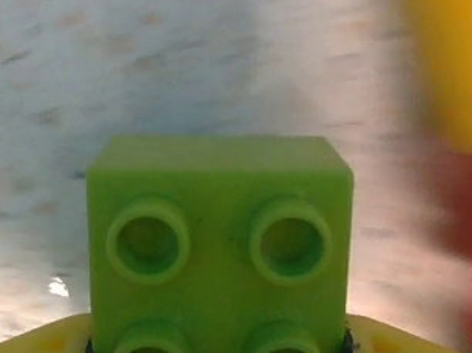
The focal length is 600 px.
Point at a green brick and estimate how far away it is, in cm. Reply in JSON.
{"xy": [221, 235], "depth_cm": 7.4}
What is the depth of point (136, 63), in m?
0.11
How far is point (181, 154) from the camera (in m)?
0.08
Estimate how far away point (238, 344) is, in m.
0.08
